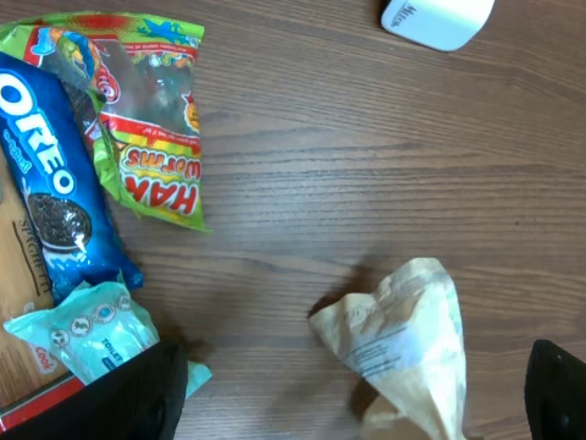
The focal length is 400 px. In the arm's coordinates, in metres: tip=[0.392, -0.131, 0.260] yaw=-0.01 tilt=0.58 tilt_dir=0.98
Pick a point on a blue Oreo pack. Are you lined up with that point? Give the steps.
Blue Oreo pack: pixel (42, 144)
Where the gripper would land: (247, 263)
Gap right in the image ≈ -0.143 m
Gap up in the image ≈ 0.088 m
Image right, in the arm's axes = (cos(yaw), sin(yaw)) = (cos(-0.01), sin(-0.01)) = (1.000, -0.010)
Image up, in the arm's axes = (-sin(yaw), cos(yaw)) = (0.010, 1.000)
Move = gap right × image right + gap up × image up = -0.143 × (1.000, -0.010) + 0.088 × (0.010, 1.000) = (-0.142, 0.089) m
New position = tip + move = (0.392, -0.131) + (-0.142, 0.089) = (0.250, -0.042) m
Distance to move = √((-0.142)² + 0.089²) = 0.168 m
Lined up (within 0.02 m)? 0.168 ≥ 0.02, so no
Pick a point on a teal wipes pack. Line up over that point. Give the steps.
Teal wipes pack: pixel (97, 330)
Where the gripper would land: (247, 263)
Gap right in the image ≈ -0.105 m
Gap up in the image ≈ -0.039 m
Image right, in the arm's axes = (cos(yaw), sin(yaw)) = (cos(-0.01), sin(-0.01)) = (1.000, -0.010)
Image up, in the arm's axes = (-sin(yaw), cos(yaw)) = (0.010, 1.000)
Move = gap right × image right + gap up × image up = -0.105 × (1.000, -0.010) + (-0.039) × (0.010, 1.000) = (-0.105, -0.038) m
New position = tip + move = (0.392, -0.131) + (-0.105, -0.038) = (0.287, -0.169) m
Distance to move = √((-0.105)² + (-0.038)²) = 0.112 m
Lined up to begin with (within 0.02 m)? 0.112 ≥ 0.02, so no
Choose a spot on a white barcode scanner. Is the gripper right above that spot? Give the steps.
White barcode scanner: pixel (438, 23)
Where the gripper would land: (247, 263)
Gap right in the image ≈ 0.164 m
Gap up in the image ≈ 0.220 m
Image right, in the arm's axes = (cos(yaw), sin(yaw)) = (cos(-0.01), sin(-0.01)) = (1.000, -0.010)
Image up, in the arm's axes = (-sin(yaw), cos(yaw)) = (0.010, 1.000)
Move = gap right × image right + gap up × image up = 0.164 × (1.000, -0.010) + 0.220 × (0.010, 1.000) = (0.166, 0.218) m
New position = tip + move = (0.392, -0.131) + (0.166, 0.218) = (0.558, 0.087) m
Distance to move = √(0.166² + 0.218²) = 0.274 m
Lined up (within 0.02 m)? 0.274 ≥ 0.02, so no
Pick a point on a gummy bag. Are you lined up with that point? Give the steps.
Gummy bag: pixel (119, 55)
Where the gripper would land: (247, 263)
Gap right in the image ≈ -0.091 m
Gap up in the image ≈ 0.146 m
Image right, in the arm's axes = (cos(yaw), sin(yaw)) = (cos(-0.01), sin(-0.01)) = (1.000, -0.010)
Image up, in the arm's axes = (-sin(yaw), cos(yaw)) = (0.010, 1.000)
Move = gap right × image right + gap up × image up = -0.091 × (1.000, -0.010) + 0.146 × (0.010, 1.000) = (-0.090, 0.147) m
New position = tip + move = (0.392, -0.131) + (-0.090, 0.147) = (0.302, 0.016) m
Distance to move = √((-0.090)² + 0.147²) = 0.172 m
Lined up (within 0.02 m)? 0.172 ≥ 0.02, so no
